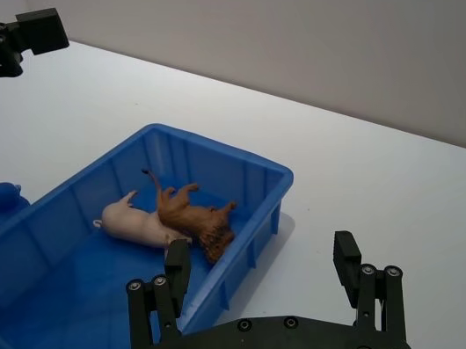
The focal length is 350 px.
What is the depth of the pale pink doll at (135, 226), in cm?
35.5
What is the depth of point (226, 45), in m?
0.593
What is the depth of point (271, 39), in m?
0.546
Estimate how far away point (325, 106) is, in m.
0.563
